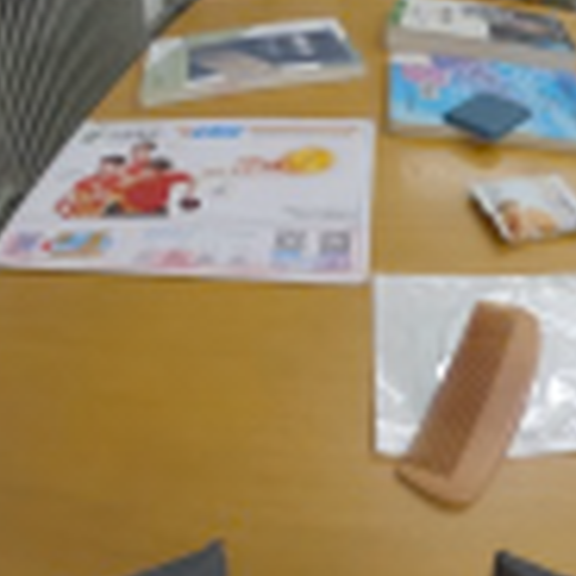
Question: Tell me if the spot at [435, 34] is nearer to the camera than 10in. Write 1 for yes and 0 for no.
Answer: 0

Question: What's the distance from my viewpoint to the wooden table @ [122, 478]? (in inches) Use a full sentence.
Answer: The wooden table @ [122, 478] is at a depth of 10.8in.

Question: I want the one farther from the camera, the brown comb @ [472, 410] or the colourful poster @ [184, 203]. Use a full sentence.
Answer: Depth comparison of the brown comb @ [472, 410] and the colourful poster @ [184, 203]: the farther is the colourful poster.

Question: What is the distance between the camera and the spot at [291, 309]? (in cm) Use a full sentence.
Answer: The spot at [291, 309] is at a depth of 35.2cm.

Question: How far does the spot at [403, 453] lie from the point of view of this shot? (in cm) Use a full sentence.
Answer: The spot at [403, 453] lies at roughly 27.3cm from the camera.

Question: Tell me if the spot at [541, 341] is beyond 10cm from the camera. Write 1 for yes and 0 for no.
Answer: 1

